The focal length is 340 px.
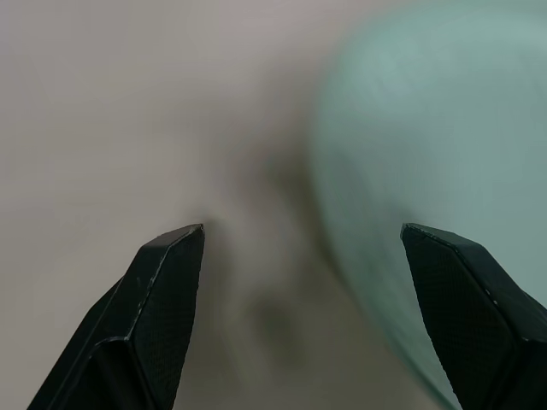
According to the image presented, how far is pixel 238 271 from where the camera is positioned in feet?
0.358

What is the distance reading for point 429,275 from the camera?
8.5 cm

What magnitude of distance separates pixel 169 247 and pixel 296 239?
4.9 centimetres

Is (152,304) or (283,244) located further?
(283,244)

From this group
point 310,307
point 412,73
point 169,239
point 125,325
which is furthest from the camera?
point 412,73

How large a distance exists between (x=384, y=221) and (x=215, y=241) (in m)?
0.058

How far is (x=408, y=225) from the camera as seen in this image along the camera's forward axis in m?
0.101

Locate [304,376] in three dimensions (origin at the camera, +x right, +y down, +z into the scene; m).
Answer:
(0.009, 0.049, 0.096)

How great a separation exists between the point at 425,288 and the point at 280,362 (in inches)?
1.81

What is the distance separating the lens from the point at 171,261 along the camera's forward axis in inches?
3.00

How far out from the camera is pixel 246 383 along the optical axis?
94mm

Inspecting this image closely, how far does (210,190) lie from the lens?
0.119 m

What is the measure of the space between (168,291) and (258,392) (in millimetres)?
42

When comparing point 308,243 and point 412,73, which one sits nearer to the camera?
point 308,243

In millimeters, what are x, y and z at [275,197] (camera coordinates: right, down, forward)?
(1, -3, 120)

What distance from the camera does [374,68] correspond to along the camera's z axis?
5.64 inches

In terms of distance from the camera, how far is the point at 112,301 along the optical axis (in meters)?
0.065
